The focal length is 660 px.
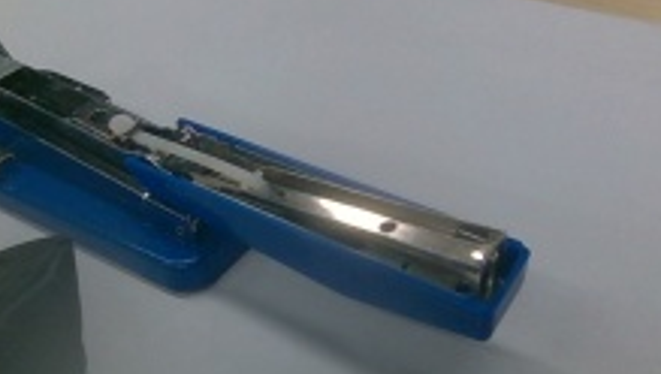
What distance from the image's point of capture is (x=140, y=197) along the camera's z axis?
197 millimetres

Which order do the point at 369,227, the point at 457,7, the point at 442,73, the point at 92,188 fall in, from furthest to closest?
1. the point at 457,7
2. the point at 442,73
3. the point at 92,188
4. the point at 369,227

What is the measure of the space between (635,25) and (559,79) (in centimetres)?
6.4

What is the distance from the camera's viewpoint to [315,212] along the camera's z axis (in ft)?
0.544

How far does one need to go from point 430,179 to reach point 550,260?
0.166ft

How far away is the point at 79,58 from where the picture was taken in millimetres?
301

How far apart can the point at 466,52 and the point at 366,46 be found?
0.145 ft

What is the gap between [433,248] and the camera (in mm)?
149

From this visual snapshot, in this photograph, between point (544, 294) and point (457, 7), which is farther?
point (457, 7)

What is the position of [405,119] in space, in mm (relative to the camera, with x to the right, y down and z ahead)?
(29, -26, 256)

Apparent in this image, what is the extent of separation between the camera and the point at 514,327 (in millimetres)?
178

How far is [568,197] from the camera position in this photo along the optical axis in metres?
0.218

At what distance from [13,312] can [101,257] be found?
0.138 metres

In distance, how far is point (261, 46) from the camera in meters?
0.303

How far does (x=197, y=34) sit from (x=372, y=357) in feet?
0.655

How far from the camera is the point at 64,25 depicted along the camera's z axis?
328mm

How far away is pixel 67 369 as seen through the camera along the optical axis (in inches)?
3.26

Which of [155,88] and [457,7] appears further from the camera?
[457,7]

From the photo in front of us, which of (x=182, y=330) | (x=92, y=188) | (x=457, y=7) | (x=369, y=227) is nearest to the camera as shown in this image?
(x=369, y=227)

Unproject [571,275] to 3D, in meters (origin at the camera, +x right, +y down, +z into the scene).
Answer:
(0.070, 0.026, 0.191)

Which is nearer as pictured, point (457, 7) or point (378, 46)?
point (378, 46)

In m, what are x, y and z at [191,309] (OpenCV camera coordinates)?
(-0.040, 0.035, 0.187)

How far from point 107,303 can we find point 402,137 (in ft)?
0.396
